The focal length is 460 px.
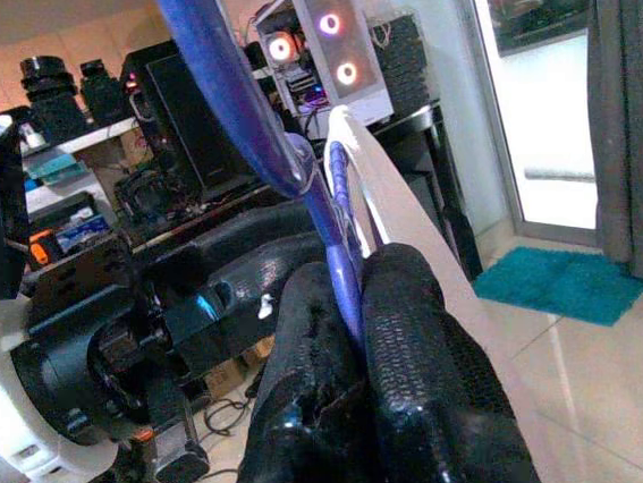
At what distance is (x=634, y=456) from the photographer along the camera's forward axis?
93.7cm

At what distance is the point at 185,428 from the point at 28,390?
2.02 inches

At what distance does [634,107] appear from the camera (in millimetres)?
1043

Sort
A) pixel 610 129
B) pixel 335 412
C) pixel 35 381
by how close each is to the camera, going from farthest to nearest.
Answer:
pixel 610 129 > pixel 35 381 > pixel 335 412

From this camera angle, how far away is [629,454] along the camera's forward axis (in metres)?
0.94

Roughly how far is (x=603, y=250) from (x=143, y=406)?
1.35 metres

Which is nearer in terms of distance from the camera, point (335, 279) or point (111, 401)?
point (335, 279)

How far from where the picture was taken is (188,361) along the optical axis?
161 mm

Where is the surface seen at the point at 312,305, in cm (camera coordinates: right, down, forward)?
(-0.1, 1.1, 7.5)

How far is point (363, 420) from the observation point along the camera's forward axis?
6.3 centimetres

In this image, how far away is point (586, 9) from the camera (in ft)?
3.92

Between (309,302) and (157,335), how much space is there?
10.1 centimetres

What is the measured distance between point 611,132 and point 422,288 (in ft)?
4.14

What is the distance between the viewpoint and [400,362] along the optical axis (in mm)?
60

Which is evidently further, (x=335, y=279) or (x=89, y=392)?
(x=89, y=392)

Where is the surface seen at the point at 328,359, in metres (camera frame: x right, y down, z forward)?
(0.001, 0.017, 0.064)

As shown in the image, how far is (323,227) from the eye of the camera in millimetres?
77

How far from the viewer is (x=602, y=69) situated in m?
1.06

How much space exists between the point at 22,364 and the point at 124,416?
3.6cm

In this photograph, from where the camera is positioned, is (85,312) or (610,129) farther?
(610,129)

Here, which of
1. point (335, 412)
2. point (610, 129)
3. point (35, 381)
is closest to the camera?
point (335, 412)

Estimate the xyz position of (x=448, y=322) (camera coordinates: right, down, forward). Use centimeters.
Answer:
(1.9, 1.2, 6.7)

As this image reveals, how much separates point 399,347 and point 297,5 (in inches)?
50.64
